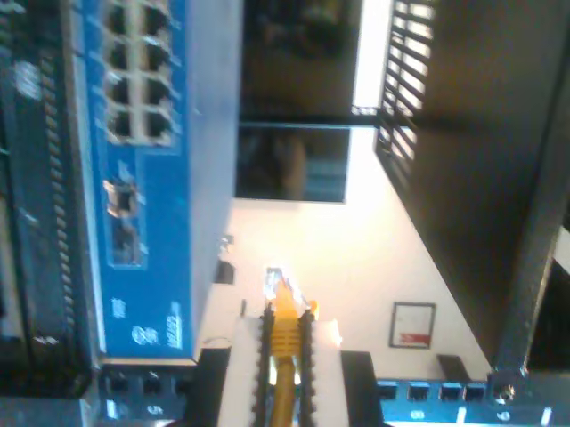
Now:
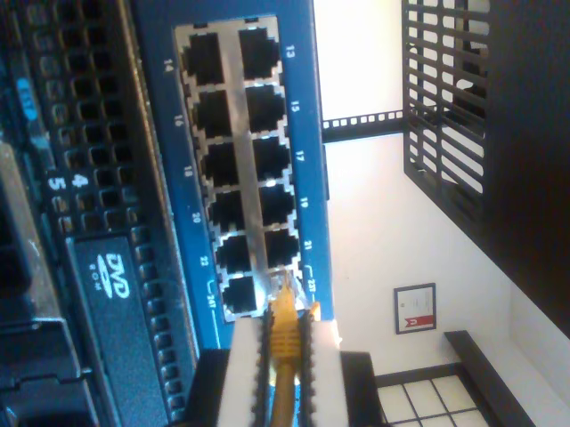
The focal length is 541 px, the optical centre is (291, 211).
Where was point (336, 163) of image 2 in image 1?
[356, 169]
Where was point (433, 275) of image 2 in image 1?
[433, 295]
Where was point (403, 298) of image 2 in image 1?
[402, 313]
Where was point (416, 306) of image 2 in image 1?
[413, 323]
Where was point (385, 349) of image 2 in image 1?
[378, 359]
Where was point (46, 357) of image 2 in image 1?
out of view
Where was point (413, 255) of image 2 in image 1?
[418, 272]
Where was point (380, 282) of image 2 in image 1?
[382, 293]
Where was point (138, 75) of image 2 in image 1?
out of view
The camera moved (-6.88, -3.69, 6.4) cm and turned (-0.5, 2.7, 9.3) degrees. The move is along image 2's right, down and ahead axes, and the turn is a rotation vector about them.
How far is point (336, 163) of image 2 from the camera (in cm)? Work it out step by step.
Match in image 1: (356, 169)
Lens distortion: small
With the camera's turn undone = (356, 169) rotated by (0.5, -2.7, -9.3) degrees = (322, 157)
Parallax in x = 322 − 336 = -14 px
Pixels from centre = 322 − 291 = 31 px
Depth = (focal length × move right − pixels from centre × move ahead) / parallax = (541 × (-6.88) − 31 × 6.4) / (-14) = (-3722.08 − 198.4) / (-14) = -3920.48 / (-14) = 280.0 cm
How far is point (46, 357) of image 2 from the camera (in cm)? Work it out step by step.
Match in image 1: out of view, so can't triangulate
Depth by eye ≈ 15.1 cm
